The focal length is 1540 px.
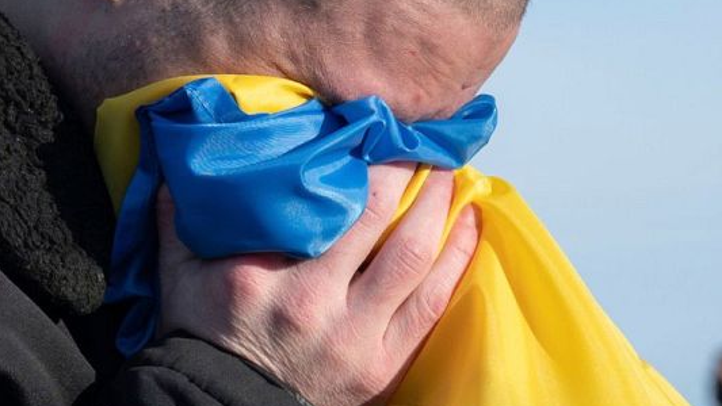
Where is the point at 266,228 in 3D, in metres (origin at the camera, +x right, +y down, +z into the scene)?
(-0.10, 0.03, 1.66)

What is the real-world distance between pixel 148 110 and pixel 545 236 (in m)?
0.56

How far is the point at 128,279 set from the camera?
5.64 feet

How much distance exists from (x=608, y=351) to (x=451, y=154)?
0.30m

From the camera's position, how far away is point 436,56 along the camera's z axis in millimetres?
1833

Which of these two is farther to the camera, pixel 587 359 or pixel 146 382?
pixel 587 359

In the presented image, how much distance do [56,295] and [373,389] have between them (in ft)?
1.25

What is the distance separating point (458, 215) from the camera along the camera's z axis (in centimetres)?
193

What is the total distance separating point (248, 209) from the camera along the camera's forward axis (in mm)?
1654

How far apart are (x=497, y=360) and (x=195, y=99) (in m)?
0.46

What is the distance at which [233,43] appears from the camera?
5.75ft

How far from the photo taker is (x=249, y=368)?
1.62m

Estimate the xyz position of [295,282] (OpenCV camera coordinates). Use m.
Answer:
(-0.07, 0.09, 1.71)

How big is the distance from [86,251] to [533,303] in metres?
0.57

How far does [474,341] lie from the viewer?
5.85 feet

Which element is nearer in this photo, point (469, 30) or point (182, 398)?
point (182, 398)

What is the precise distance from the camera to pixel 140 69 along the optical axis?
5.74 feet

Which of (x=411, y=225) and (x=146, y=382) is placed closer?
(x=146, y=382)

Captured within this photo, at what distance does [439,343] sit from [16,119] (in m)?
0.55

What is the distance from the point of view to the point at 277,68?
1.77m

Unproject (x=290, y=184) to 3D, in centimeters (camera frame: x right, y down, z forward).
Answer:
(-8, -2, 166)
